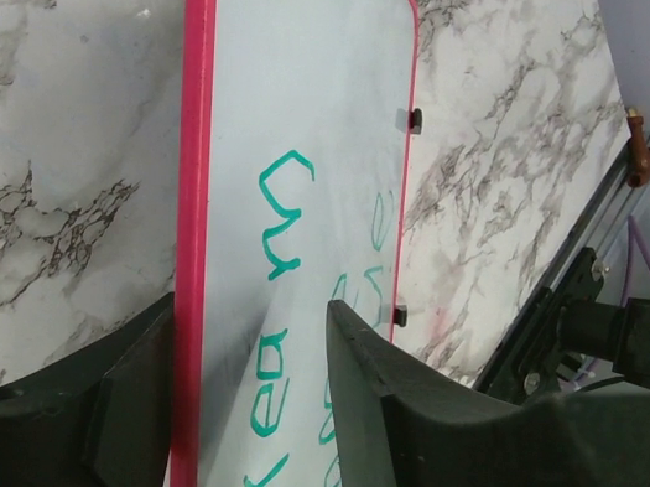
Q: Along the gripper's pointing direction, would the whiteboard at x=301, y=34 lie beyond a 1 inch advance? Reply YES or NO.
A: YES.
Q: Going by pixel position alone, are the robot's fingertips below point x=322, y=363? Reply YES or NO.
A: NO.
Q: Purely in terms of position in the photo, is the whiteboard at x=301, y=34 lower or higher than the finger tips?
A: In the photo, the whiteboard at x=301, y=34 appears higher than the finger tips.
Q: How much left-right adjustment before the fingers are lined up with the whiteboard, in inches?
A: 0.6 inches to the right, roughly.
